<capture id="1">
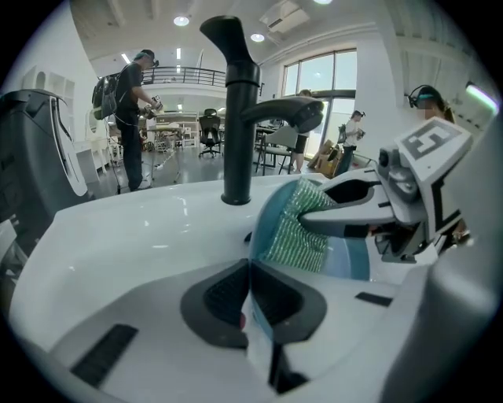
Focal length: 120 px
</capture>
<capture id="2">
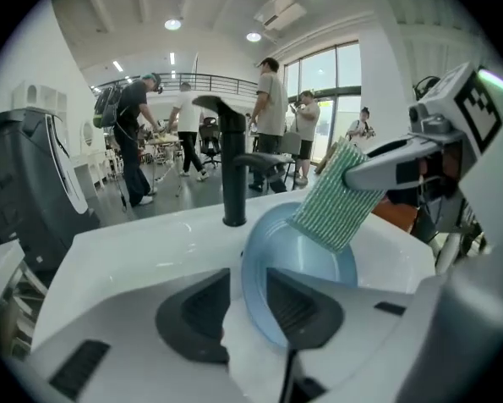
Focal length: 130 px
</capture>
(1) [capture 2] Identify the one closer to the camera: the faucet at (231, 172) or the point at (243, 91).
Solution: The faucet at (231, 172)
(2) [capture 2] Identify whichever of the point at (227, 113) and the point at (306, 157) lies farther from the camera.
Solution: The point at (306, 157)
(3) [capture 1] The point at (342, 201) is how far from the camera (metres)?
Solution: 0.13m
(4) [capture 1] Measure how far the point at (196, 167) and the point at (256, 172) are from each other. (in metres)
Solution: 1.02m
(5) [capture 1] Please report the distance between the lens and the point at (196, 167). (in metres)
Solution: 1.88m
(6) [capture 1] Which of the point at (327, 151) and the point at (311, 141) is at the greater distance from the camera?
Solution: The point at (311, 141)
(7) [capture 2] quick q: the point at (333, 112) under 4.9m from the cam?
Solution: Yes
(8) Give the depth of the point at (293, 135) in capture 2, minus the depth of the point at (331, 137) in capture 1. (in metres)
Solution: -1.67m
